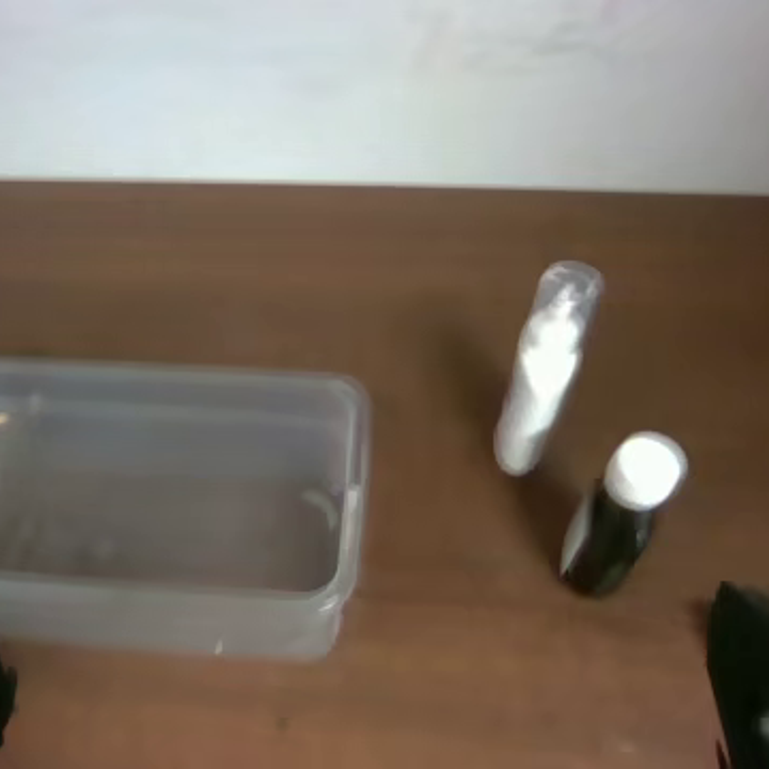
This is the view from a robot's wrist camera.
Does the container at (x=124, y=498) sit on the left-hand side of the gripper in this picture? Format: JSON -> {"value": true}
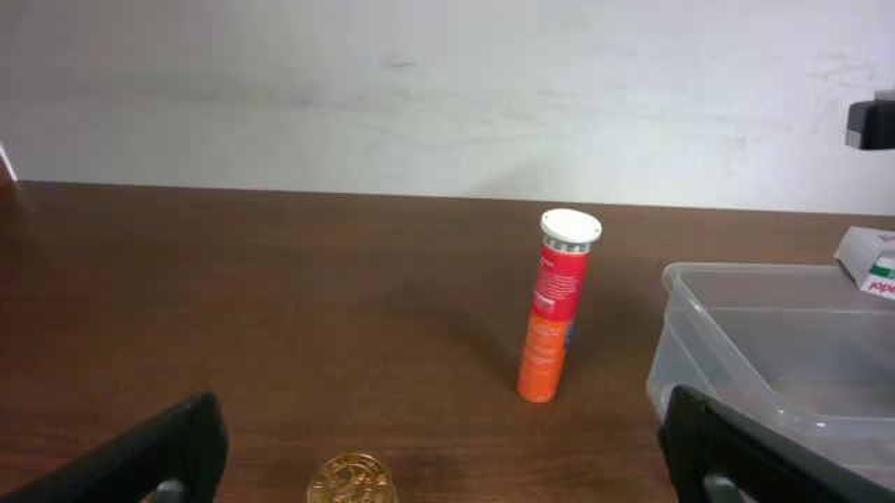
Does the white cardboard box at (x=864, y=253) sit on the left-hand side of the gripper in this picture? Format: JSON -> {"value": false}
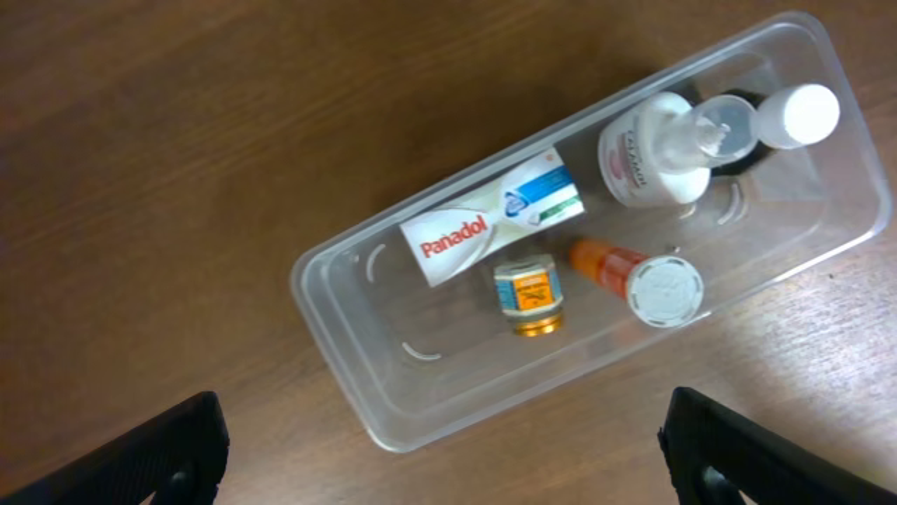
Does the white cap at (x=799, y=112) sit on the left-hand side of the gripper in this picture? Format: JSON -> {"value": false}
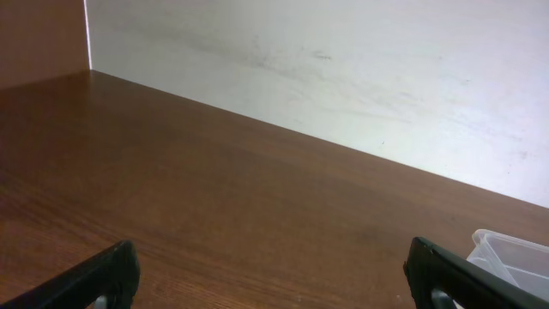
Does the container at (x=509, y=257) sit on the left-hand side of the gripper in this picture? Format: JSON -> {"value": false}
